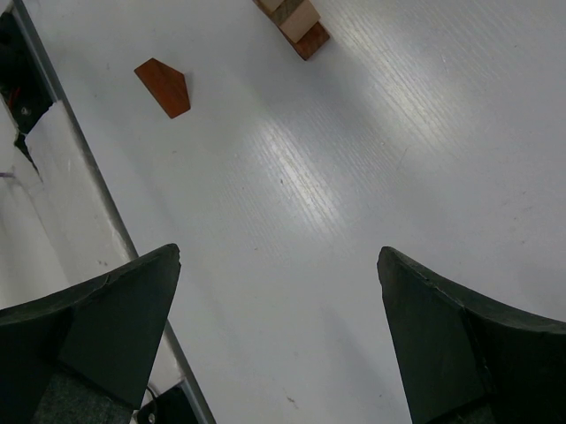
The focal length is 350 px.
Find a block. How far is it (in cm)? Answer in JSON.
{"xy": [164, 81], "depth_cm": 35.2}
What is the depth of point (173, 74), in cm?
36.0
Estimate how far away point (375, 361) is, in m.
0.275
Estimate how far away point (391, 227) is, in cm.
27.3
